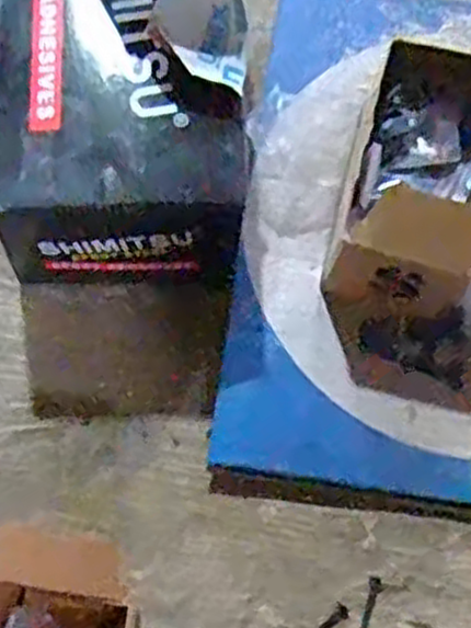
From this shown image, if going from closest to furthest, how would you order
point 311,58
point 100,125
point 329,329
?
point 100,125 < point 329,329 < point 311,58

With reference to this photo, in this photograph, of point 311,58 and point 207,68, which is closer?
point 207,68

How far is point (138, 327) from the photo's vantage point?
513 millimetres

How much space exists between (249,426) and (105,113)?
0.624ft

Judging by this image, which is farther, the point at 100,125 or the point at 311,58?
the point at 311,58

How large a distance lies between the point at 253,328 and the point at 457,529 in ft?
0.54

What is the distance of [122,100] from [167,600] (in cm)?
26.9

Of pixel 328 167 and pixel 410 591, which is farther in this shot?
pixel 328 167

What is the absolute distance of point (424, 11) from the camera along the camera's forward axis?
0.59 meters

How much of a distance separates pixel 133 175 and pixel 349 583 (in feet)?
0.82

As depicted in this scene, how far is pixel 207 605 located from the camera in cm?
46.1

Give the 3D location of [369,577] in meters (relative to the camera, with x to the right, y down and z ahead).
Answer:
(0.075, 0.146, 0.474)

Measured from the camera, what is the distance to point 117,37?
1.531ft

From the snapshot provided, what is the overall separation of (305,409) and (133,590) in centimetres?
14.1

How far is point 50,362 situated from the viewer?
50.9 centimetres

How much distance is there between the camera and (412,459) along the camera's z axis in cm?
49.0

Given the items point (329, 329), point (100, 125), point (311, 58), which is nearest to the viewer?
point (100, 125)

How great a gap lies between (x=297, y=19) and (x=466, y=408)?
0.908 ft

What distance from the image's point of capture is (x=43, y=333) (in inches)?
20.25

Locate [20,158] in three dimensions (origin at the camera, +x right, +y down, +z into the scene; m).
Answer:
(-0.111, -0.080, 0.448)

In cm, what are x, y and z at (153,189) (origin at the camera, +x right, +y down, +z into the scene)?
(-4.2, -6.4, 44.8)

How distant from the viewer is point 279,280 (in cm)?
51.9

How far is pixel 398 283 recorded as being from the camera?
47.8cm
